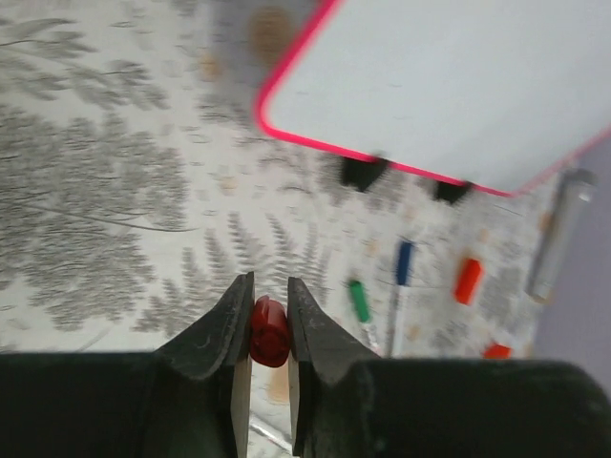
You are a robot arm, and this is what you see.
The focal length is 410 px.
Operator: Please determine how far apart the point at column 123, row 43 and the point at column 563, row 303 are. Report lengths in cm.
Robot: 84.6
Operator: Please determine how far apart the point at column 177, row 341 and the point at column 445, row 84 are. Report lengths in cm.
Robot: 24.3
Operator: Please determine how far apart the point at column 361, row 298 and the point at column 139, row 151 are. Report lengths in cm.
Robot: 22.1
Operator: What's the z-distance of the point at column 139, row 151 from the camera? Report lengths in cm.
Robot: 20.5
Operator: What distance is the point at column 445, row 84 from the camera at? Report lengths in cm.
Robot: 26.5
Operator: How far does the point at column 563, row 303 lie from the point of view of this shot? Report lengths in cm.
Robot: 78.2
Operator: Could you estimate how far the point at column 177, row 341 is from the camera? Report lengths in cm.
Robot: 8.4
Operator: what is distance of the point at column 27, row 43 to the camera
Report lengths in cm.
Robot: 16.4
